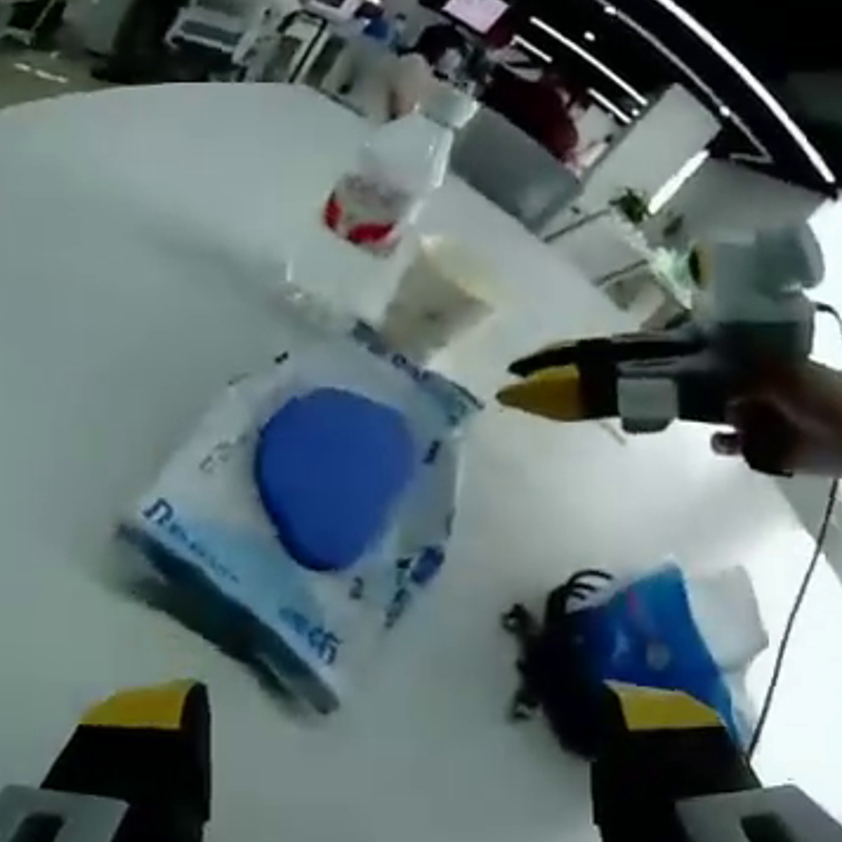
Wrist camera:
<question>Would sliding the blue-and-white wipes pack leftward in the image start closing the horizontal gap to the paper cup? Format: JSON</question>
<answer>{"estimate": "no"}</answer>
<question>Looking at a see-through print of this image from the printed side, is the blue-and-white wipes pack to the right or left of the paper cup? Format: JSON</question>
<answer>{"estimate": "left"}</answer>
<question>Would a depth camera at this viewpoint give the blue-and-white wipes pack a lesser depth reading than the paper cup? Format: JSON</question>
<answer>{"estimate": "yes"}</answer>
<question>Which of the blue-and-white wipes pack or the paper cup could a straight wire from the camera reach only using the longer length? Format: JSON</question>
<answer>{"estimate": "the paper cup"}</answer>
